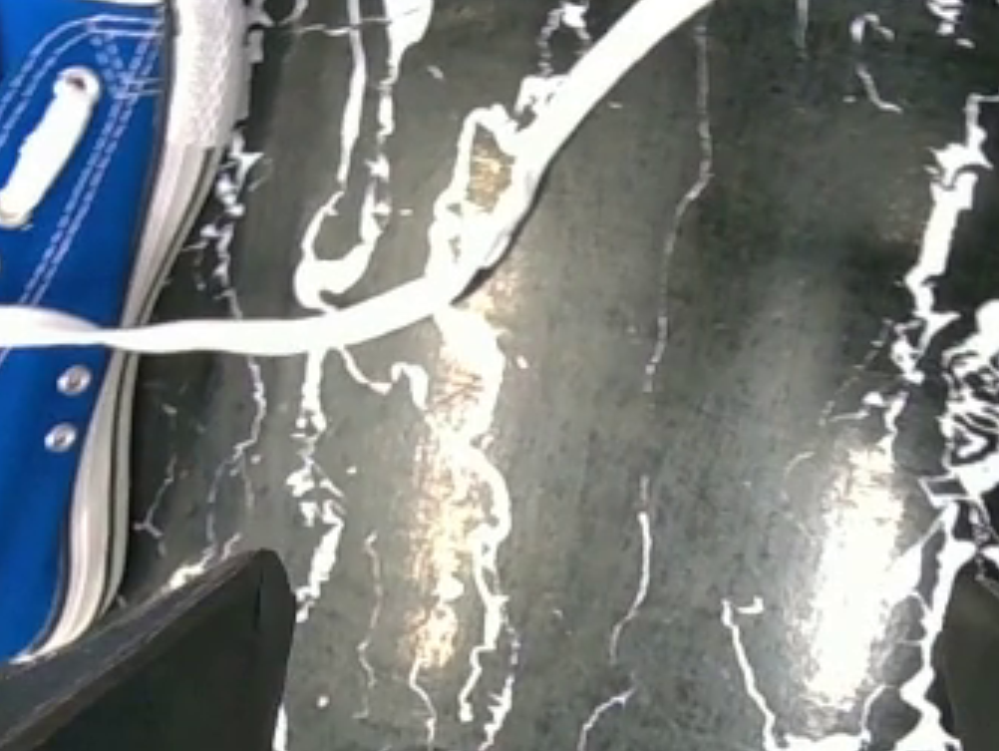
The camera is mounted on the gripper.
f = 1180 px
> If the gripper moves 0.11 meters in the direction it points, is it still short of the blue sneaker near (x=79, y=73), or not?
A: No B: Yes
B
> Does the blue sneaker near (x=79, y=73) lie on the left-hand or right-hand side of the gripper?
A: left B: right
A
